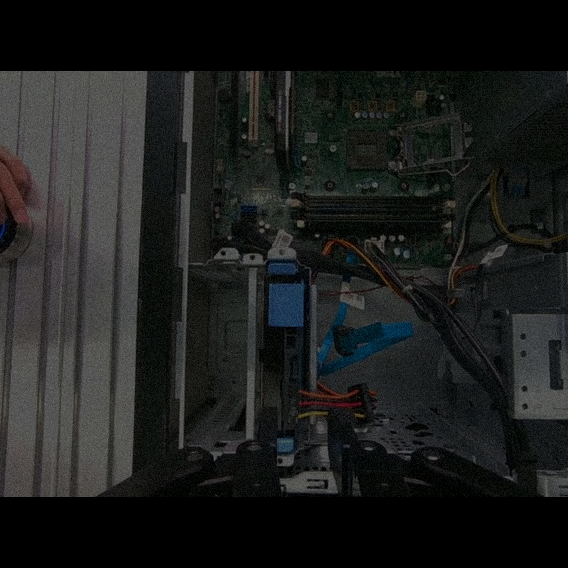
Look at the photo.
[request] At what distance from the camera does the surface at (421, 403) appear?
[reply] ~362mm
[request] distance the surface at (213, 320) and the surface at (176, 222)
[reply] ~181mm
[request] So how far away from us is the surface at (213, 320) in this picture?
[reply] ~373mm
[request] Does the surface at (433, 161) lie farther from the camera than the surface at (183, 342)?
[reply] Yes
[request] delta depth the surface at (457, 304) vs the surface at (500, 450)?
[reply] ~91mm
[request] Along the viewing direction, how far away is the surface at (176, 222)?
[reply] ~208mm
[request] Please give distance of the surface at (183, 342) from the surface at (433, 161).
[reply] ~294mm
